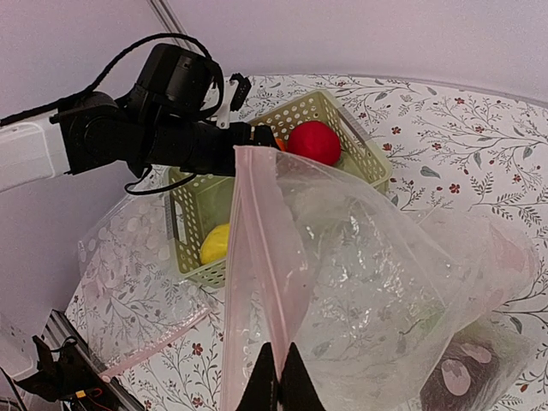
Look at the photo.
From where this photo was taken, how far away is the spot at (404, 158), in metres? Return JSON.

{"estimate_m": 0.412}

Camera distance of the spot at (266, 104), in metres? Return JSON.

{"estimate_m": 0.596}

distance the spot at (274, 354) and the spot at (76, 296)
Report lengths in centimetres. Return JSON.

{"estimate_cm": 61.7}

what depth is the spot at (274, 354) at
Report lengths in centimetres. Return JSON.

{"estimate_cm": 8.0}

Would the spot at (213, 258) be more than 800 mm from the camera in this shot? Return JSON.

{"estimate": false}

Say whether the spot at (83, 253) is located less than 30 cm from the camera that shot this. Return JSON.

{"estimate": false}

